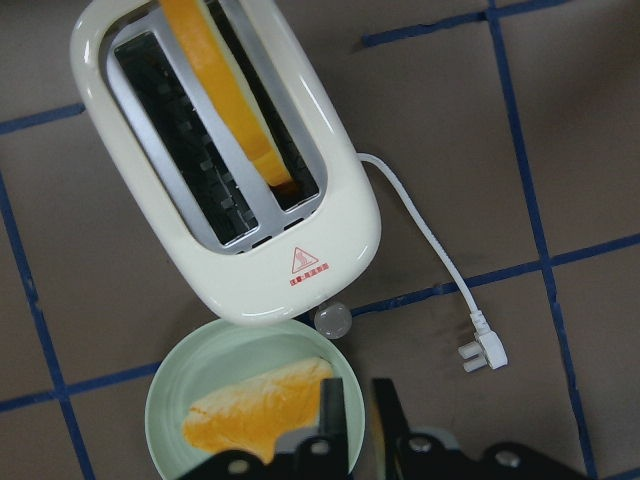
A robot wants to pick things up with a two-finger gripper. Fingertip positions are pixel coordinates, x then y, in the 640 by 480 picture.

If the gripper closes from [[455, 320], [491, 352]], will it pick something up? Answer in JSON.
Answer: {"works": false, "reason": "finger_hits_object"}

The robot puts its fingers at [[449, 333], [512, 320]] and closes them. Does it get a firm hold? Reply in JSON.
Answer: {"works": true}

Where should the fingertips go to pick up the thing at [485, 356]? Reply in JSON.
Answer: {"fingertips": [[461, 331], [500, 322]]}

